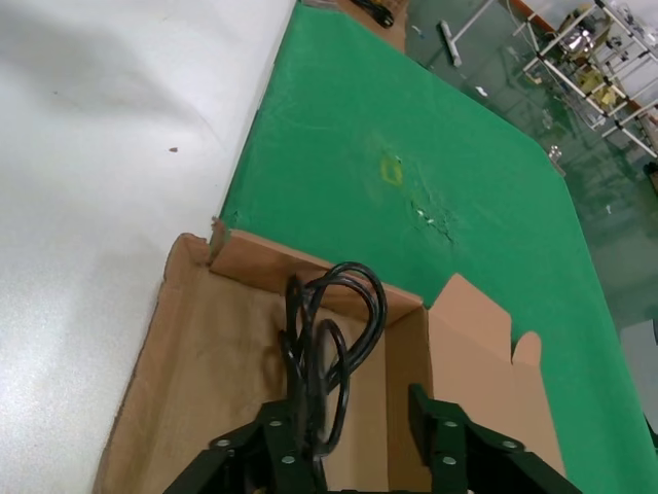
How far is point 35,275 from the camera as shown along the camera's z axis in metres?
0.258

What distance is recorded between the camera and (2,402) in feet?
0.724

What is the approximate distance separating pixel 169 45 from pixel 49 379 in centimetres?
34.1

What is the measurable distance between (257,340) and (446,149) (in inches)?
16.97

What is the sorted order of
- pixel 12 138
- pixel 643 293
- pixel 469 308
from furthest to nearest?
pixel 643 293 > pixel 469 308 > pixel 12 138

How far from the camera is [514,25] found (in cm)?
421.2

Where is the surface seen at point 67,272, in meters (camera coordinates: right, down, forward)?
(-0.177, 0.015, 0.268)

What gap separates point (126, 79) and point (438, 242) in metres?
0.368

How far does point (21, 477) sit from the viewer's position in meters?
0.211

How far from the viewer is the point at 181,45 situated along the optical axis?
42.6cm

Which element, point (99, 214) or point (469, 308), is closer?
point (99, 214)

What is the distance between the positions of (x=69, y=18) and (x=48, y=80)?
0.286 ft

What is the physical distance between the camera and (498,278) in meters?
0.515

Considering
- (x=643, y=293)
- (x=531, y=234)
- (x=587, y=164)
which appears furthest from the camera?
(x=587, y=164)

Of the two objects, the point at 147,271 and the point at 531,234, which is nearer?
the point at 147,271

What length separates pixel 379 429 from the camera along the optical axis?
325 mm

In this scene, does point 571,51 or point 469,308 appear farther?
point 571,51

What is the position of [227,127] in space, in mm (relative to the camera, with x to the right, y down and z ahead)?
(-104, -123, 404)

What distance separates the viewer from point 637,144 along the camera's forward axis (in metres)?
4.219

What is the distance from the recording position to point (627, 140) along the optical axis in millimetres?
4208

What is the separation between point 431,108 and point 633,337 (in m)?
1.864

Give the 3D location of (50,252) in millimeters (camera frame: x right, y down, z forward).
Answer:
(-189, 2, 268)

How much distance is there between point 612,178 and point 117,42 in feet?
13.403
